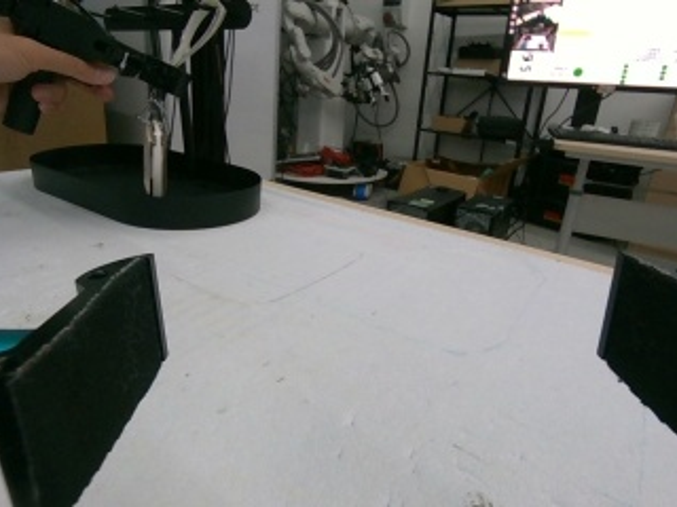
* **the spot at column 570, row 100 z distance from camera (metres):** 2.79
* **the spot at column 15, row 216 distance to camera (metres):** 0.41
* **the spot at column 381, row 241 depth from viewpoint (metres):** 0.41
* **Distance (the slim silver tag at column 157, row 153, the spot at column 381, row 241) (metres):** 0.21
* **nearer of the slim silver tag at column 157, row 153 and the spot at column 185, row 366:** spot at column 185, row 366
* **the spot at column 244, row 144 depth from viewpoint (metres):** 2.49
* **camera range to the spot at column 496, row 465 (metres):** 0.18
* **distance between the spot at column 496, row 465 and the spot at column 244, row 144 (metres):** 2.47
